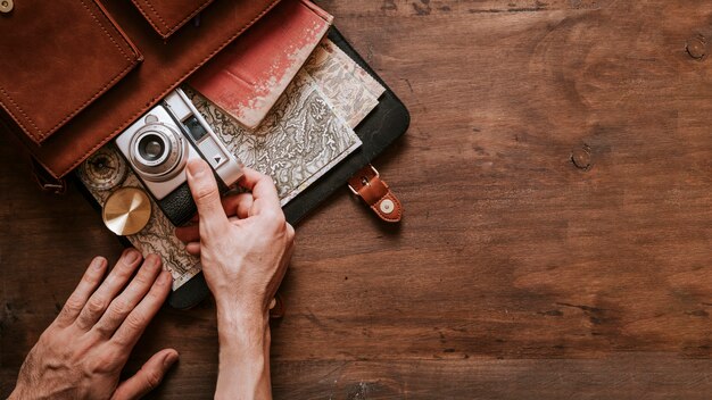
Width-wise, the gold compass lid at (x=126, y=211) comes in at 5 cm.
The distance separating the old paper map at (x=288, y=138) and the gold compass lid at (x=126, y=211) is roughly 16 cm.
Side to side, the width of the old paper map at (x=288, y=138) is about 16 cm.
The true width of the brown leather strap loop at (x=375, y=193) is 3 cm.
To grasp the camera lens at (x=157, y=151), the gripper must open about 5 cm.
